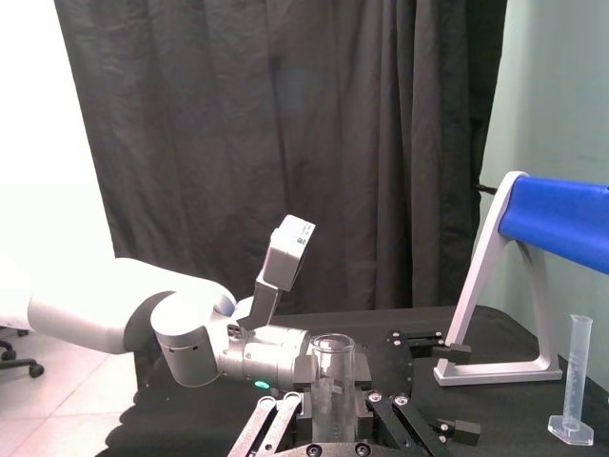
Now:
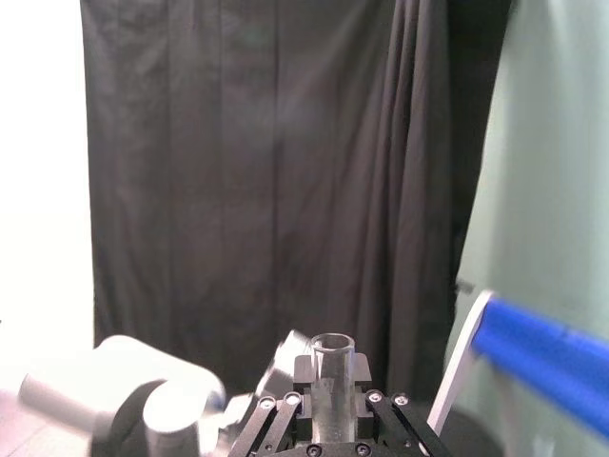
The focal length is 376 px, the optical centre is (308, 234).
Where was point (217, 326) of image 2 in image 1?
[237, 257]
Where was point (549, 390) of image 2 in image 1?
[590, 256]
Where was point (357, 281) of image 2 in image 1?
[373, 195]
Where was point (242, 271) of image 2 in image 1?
[254, 200]
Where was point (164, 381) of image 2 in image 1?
[171, 292]
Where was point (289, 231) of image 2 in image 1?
[298, 152]
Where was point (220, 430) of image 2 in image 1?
[229, 327]
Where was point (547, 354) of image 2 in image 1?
[588, 219]
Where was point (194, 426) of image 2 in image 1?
[203, 328]
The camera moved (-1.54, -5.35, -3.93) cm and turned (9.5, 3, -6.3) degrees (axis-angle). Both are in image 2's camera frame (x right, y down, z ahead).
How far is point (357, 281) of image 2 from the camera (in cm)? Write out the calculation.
Match in image 1: (373, 195)
Lens distortion: small
Without the rotation = (373, 195) rotated by (-9.5, -3, 6.3) degrees = (353, 264)
Shift in y = 264 - 281 = -17 px
Pixels from centre = 264 - 234 = 30 px
Depth = (focal length * move down - pixels from centre * move ahead) / shift = (376 * (-5.35) - 30 * (-3.93)) / (-17) = (-2011.6 - (-117.9)) / (-17) = -1893.7 / (-17) = 111.4 cm
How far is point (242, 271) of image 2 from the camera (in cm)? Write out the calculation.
Match in image 1: (254, 200)
Lens distortion: small
Without the rotation = (254, 200) rotated by (-9.5, -3, 6.3) degrees = (235, 255)
Shift in y = 255 - 271 = -16 px
Pixels from centre = 255 - 234 = 21 px
Depth = (focal length * move down - pixels from centre * move ahead) / shift = (376 * (-5.35) - 21 * (-3.93)) / (-16) = (-2011.6 - (-82.53)) / (-16) = -1929.07 / (-16) = 120.6 cm
